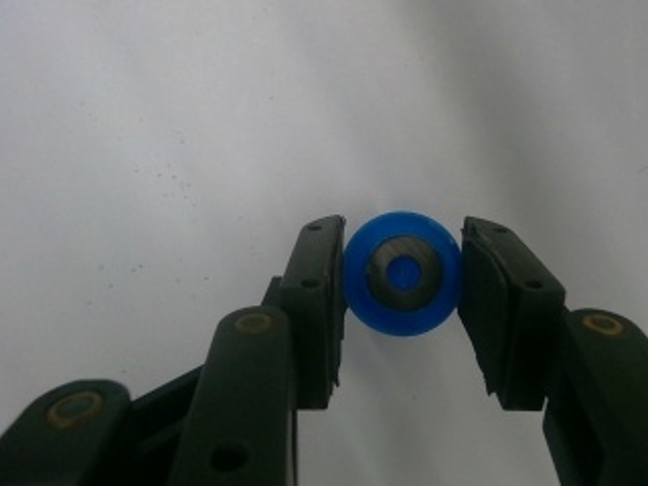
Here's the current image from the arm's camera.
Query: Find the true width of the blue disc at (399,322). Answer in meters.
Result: 0.024 meters
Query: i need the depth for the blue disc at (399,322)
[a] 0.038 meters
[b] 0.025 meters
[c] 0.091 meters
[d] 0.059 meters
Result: [c] 0.091 meters
